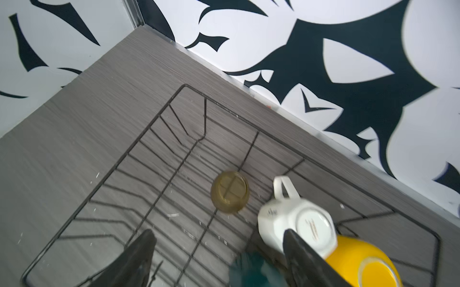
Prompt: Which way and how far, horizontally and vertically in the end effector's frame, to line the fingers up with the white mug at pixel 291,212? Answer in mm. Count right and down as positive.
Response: [94, 78]

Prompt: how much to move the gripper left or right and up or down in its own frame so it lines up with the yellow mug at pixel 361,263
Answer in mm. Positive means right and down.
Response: [178, 124]

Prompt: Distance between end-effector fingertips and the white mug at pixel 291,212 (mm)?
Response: 149

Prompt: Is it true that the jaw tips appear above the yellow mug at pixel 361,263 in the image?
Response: yes

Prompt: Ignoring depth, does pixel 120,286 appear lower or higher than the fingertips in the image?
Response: lower

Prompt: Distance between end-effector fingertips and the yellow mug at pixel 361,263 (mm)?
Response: 223

